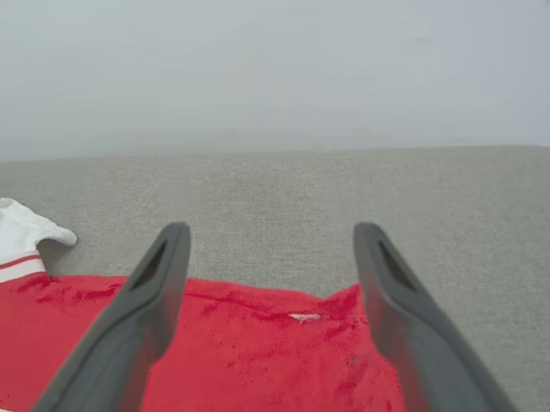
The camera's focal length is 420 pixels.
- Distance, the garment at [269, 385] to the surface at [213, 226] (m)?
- 0.158 meters.
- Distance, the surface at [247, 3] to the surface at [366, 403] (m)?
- 0.500 meters.
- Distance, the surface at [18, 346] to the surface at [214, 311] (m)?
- 0.135 meters.
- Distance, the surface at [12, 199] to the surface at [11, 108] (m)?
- 0.328 meters.
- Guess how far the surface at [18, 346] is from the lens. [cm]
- 27.3 centimeters.
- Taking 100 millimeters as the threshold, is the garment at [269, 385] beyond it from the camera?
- Yes.
